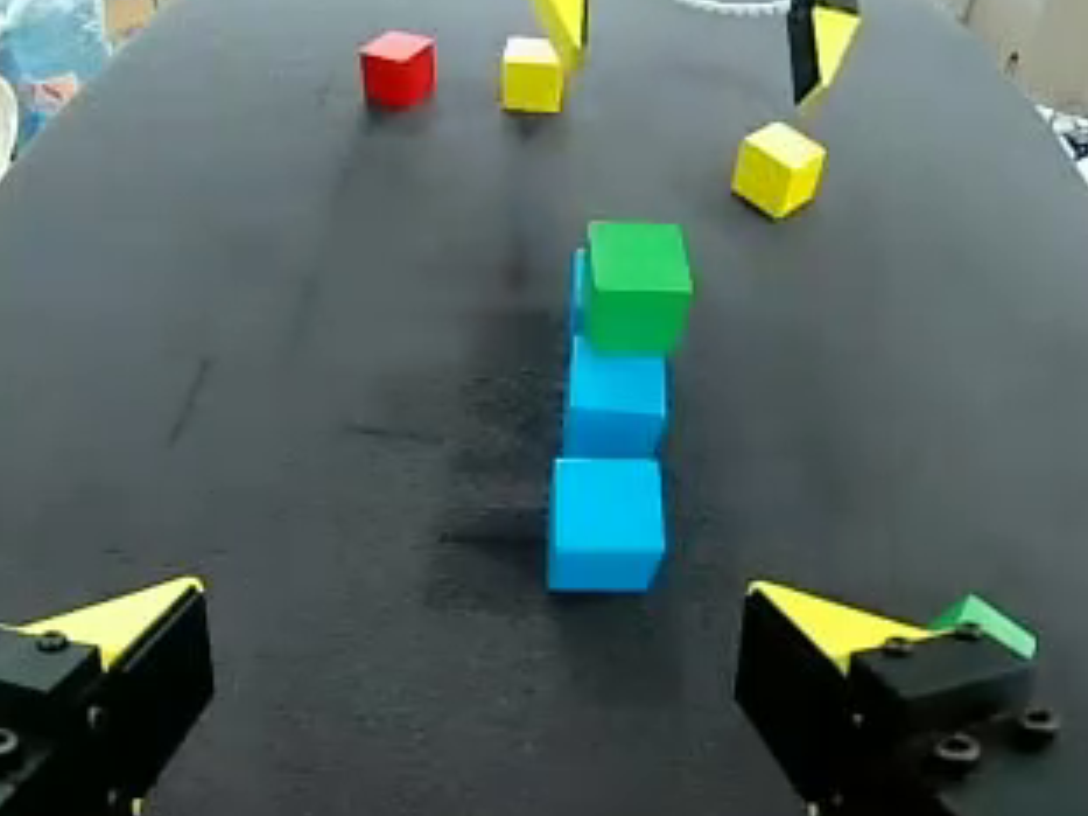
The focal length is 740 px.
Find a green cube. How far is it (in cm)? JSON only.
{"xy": [634, 264], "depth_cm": 22.2}
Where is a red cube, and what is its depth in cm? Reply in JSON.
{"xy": [393, 61], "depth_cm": 37.5}
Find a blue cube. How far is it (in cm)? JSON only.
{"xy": [603, 520], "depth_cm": 19.7}
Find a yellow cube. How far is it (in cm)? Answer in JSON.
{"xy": [781, 166], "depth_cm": 30.9}
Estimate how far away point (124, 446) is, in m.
0.248
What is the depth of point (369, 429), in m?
0.255
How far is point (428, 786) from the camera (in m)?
0.173
